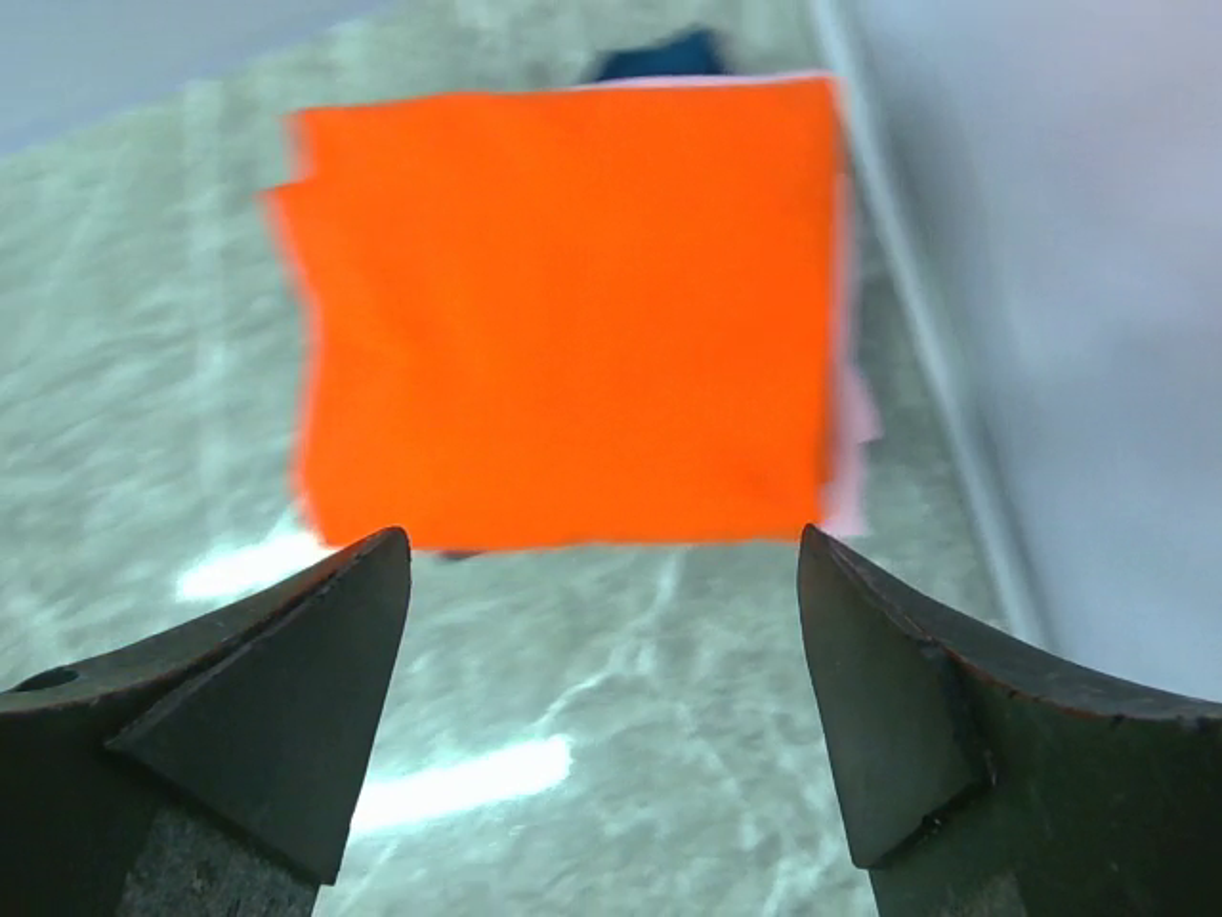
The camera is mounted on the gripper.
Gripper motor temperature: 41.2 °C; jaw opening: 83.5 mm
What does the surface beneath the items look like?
It is a shiny, pale grey-green surface with a marble-like pattern and bright light reflections.
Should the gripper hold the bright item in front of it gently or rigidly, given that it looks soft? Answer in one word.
Gently
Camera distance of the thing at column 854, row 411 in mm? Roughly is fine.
311
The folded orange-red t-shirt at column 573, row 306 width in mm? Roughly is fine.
226
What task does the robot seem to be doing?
It seems to be picking up or stacking folded cloth items.
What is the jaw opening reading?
The jaw opening reads 83.5 mm.
